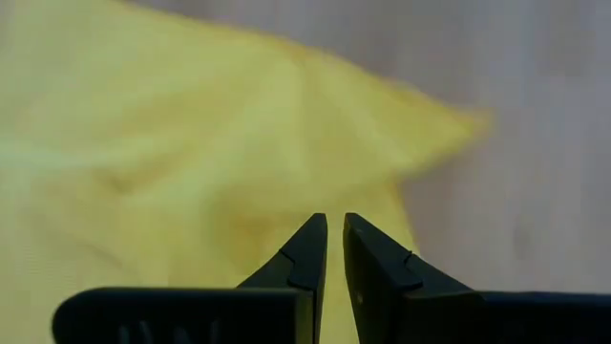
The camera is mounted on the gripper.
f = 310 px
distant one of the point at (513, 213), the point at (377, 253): The point at (513, 213)
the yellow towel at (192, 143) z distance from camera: 22cm
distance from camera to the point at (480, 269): 20cm
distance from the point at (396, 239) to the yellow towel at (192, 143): 15cm
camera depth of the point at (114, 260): 21cm
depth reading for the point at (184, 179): 21cm
